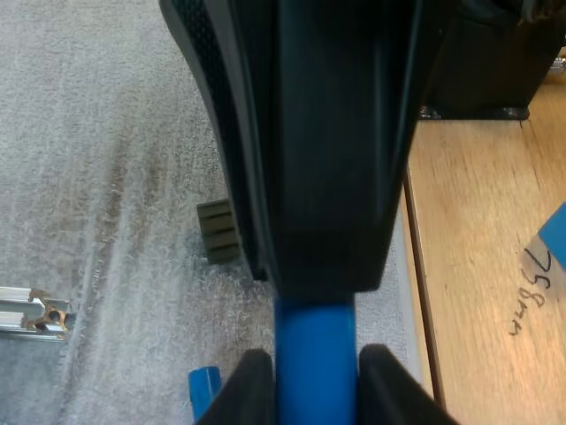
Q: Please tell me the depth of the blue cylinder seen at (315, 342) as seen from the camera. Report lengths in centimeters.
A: 9.1
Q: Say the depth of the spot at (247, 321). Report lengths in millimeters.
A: 338
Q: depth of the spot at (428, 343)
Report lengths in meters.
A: 0.335
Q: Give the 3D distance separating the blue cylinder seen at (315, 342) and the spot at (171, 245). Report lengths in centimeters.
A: 28.4
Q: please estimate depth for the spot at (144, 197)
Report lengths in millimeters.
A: 381
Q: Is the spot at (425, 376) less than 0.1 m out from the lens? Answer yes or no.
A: no
